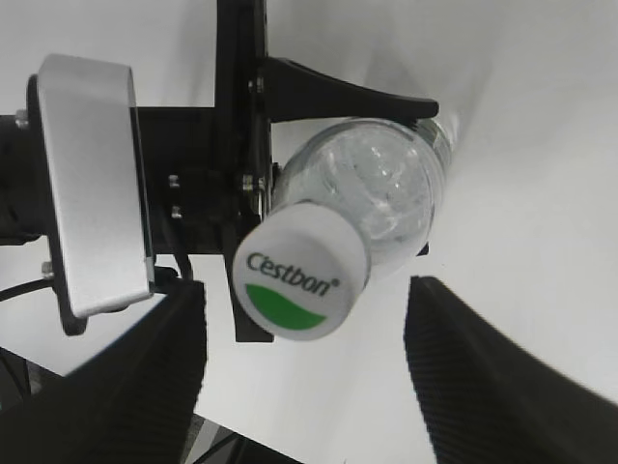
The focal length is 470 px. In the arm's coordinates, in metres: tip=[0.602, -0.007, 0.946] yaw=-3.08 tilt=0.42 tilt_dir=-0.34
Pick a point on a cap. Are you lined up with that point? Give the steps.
Cap: pixel (300, 276)
Going straight down, the gripper lands at: (306, 314)
Gap right in the picture ≈ -0.002 m
Gap up in the picture ≈ 0.010 m
Picture right, in the arm's axes = (cos(yaw), sin(yaw)) = (cos(-3.08), sin(-3.08)) = (-0.998, -0.062)
Picture up, in the arm's axes = (-sin(yaw), cos(yaw)) = (0.062, -0.998)
Move = gap right * picture right + gap up * picture up = -0.002 * (-0.998, -0.062) + 0.010 * (0.062, -0.998) = (0.003, -0.010) m
New position = tip + move = (0.602, -0.007) + (0.003, -0.010) = (0.605, -0.017) m
Distance to move = sqrt(0.003^2 + (-0.010)^2) = 0.010 m
Lined up (within 0.02 m)? 0.010 < 0.02, so yes
